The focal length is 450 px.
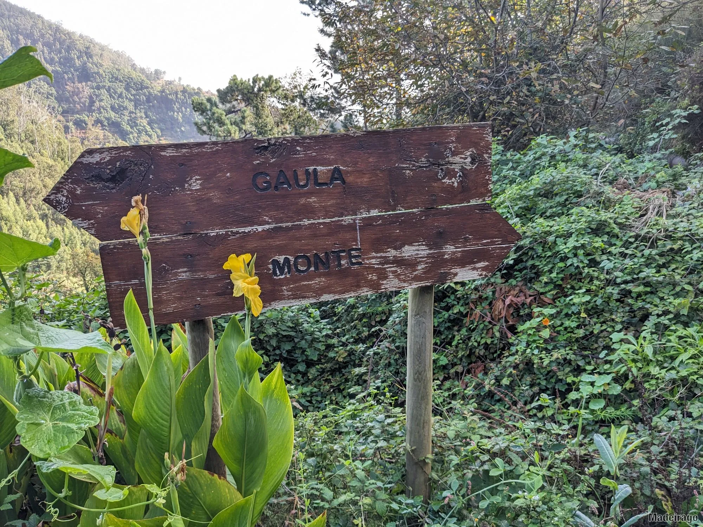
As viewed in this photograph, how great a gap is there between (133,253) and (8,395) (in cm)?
47

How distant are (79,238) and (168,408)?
84.2 feet

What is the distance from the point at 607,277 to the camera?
8.43 feet

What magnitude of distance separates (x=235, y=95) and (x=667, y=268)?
16.6 metres

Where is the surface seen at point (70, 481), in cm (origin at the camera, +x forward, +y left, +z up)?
(93, 58, -45)

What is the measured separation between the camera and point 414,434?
1.74 meters

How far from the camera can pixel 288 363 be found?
359cm

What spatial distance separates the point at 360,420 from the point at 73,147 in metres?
33.4

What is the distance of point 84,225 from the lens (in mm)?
1232

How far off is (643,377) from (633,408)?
20 cm

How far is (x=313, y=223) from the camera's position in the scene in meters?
1.49

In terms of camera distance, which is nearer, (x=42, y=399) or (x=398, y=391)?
(x=42, y=399)

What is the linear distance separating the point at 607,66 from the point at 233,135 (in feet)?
45.5

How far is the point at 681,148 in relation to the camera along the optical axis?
410 centimetres

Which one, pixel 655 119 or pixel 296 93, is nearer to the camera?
pixel 655 119

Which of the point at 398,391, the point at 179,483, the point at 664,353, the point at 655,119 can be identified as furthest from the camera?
the point at 655,119

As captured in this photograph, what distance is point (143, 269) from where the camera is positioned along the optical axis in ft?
4.24

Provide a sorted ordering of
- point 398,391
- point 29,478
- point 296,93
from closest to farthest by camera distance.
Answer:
point 29,478
point 398,391
point 296,93

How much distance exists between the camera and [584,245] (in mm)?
2789

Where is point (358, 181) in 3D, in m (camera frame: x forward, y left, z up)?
(1.53, -0.02, 0.28)

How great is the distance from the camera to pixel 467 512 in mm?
1539

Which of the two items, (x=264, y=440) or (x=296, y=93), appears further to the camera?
(x=296, y=93)

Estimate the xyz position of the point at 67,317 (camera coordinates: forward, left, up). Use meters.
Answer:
(3.86, 2.43, -0.46)
